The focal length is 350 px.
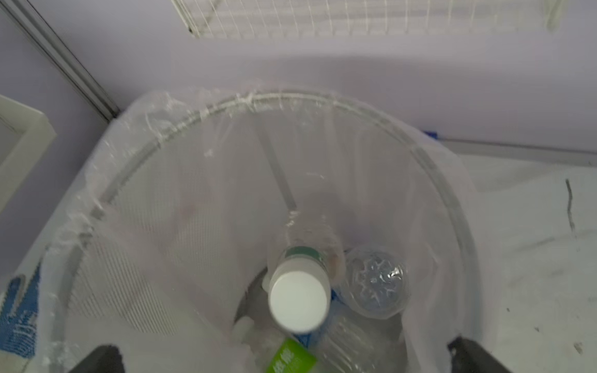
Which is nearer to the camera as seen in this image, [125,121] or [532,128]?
[125,121]

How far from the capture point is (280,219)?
42.1 centimetres

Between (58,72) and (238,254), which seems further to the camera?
(58,72)

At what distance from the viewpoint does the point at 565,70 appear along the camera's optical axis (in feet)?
1.370

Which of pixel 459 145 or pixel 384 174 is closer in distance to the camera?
pixel 384 174

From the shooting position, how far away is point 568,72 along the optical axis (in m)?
0.418

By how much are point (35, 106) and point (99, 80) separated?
129mm

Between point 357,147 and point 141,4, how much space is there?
17.24 inches

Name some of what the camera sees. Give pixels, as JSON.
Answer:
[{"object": "white cap", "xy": [297, 296]}]

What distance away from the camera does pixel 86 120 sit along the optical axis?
2.444ft

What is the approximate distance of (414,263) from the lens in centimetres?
25.7

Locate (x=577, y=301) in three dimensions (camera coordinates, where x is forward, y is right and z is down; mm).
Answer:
(420, 313, 120)

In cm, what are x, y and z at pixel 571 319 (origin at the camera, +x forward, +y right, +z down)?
(41.3, 30.1, 13.6)

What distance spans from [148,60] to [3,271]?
1.446 feet

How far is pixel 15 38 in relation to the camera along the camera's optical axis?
584mm

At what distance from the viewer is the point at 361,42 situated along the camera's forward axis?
0.461 meters

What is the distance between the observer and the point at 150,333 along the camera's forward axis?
11.42 inches

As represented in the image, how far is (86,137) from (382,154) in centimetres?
73.1
